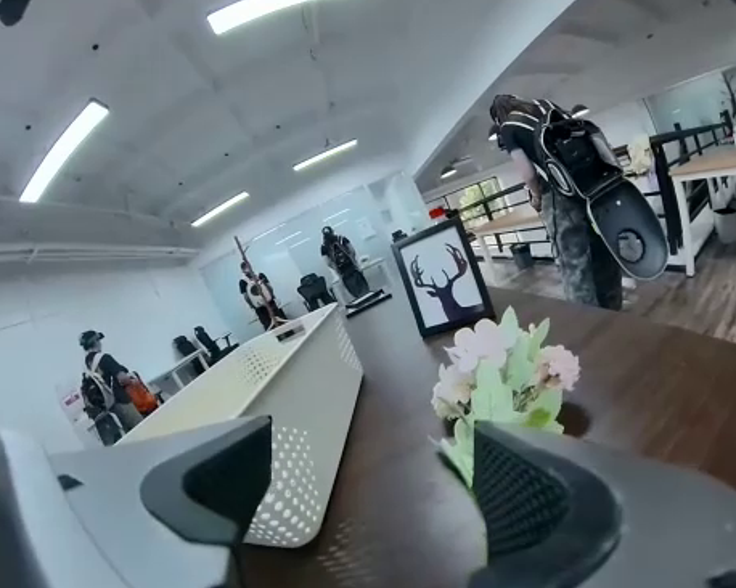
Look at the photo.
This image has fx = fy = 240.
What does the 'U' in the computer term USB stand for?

Universal.

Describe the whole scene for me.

A gripper reaches over a dark wooden table that holds a white perforated container, a framed deer picture and some pale pink flowers with green leaves. Behind it is a bright indoor room with white walls and long ceiling lights, where several people wearing gear on their backs are standing at different spots.

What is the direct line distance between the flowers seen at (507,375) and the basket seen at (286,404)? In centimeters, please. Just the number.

20

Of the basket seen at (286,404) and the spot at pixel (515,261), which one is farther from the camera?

spot at pixel (515,261)

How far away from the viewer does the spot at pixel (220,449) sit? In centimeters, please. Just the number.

5

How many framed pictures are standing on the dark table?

There is one framed picture standing on the table.

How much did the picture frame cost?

The photo can't tell me that.

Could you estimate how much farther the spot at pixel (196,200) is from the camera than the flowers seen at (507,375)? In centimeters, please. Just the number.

424

